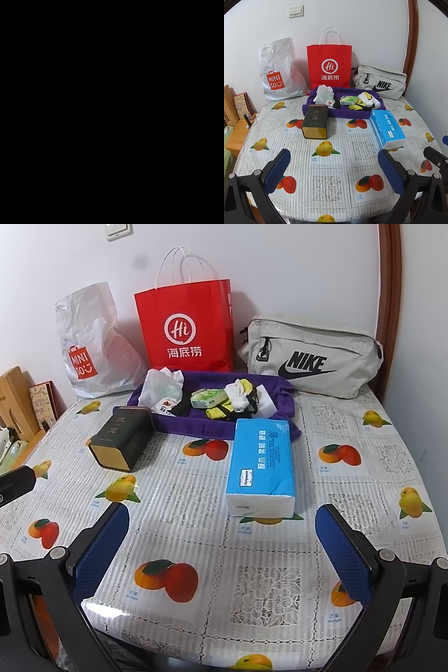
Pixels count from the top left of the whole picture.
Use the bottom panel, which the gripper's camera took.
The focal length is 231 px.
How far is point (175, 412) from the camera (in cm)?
48.9
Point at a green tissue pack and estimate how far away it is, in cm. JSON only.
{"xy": [207, 398], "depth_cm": 46.2}
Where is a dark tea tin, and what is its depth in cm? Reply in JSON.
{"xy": [122, 442], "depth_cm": 36.5}
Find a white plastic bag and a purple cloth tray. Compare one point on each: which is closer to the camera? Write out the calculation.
White plastic bag: pixel (157, 386), depth ≈ 51.1 cm
Purple cloth tray: pixel (180, 425), depth ≈ 44.4 cm
Comparison: 44.4 < 51.1
Answer: purple cloth tray
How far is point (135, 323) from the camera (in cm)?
64.1
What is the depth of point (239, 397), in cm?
43.3
